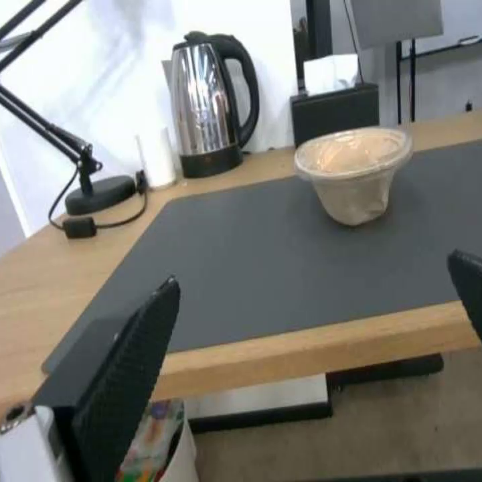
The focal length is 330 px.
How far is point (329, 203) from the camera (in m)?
0.390
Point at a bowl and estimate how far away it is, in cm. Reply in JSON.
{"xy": [357, 195], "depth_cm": 37.2}
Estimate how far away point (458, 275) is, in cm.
11.6
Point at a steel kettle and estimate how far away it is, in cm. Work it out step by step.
Position in the image: (211, 136)
Edges: (172, 107), (258, 98)
Apparent size = sqrt((258 - 172)^2 + (107 - 98)^2) = 86 px
Real size: about 19.7 cm
Depth = focal length * real size / apparent size = 330 * 19.7 / 86 = 75.6 cm
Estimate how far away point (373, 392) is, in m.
1.218
